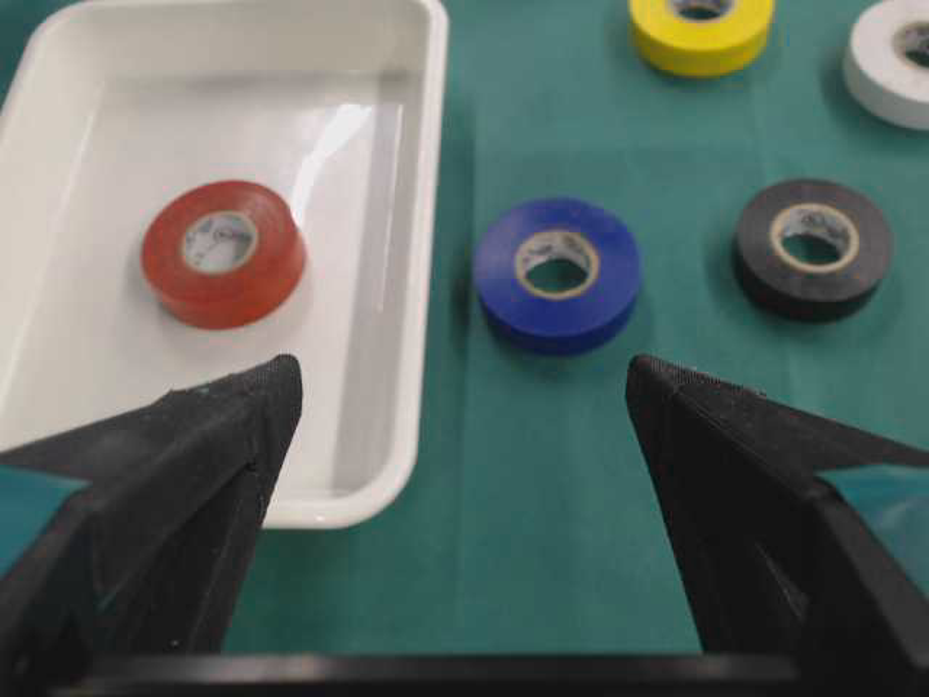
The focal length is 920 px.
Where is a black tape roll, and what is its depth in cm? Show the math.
Pixel: (817, 211)
Edge pixels: (736, 250), (891, 250)
Apparent span = 891 - 736 = 155 px
Real span ≈ 6.6 cm
Distance = focal length * real span / apparent span = 920 * 6.6 / 155 = 39.2 cm
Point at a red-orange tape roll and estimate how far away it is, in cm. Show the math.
Pixel: (224, 254)
Edge pixels: (155, 290), (293, 220)
Apparent span = sqrt((293 - 155)^2 + (290 - 220)^2) = 155 px
Real span ≈ 7.1 cm
Distance = focal length * real span / apparent span = 920 * 7.1 / 155 = 42.1 cm
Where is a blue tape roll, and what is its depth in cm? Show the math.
Pixel: (543, 231)
Edge pixels: (473, 276), (640, 276)
Apparent span = 640 - 473 = 167 px
Real span ≈ 7.4 cm
Distance = focal length * real span / apparent span = 920 * 7.4 / 167 = 40.8 cm
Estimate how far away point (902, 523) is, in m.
0.090
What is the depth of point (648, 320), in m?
0.416
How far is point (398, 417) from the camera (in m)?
0.358
